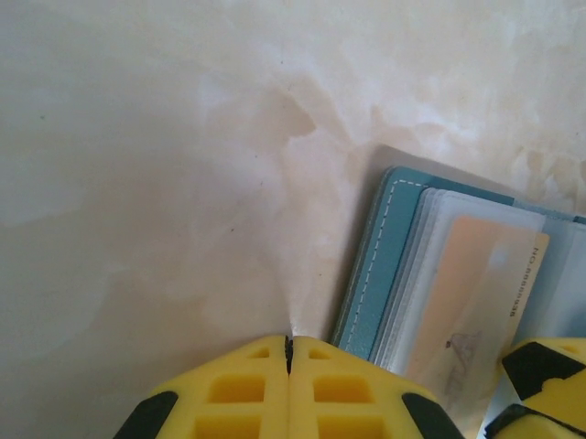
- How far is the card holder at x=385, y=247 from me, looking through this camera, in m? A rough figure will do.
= 0.09
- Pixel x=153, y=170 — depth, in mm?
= 68
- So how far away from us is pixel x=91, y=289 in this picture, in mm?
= 69
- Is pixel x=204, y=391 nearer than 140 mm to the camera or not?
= Yes.
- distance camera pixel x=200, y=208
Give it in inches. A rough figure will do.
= 3
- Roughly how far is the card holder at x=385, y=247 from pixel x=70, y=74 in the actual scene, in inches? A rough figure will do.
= 3
